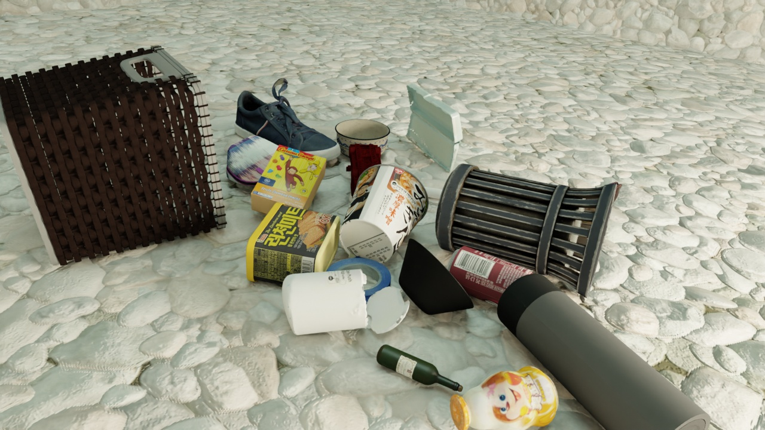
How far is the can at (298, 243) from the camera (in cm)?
79.8
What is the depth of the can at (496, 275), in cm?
76.3
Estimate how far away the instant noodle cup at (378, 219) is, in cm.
84.8
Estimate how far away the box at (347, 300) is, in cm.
69.4
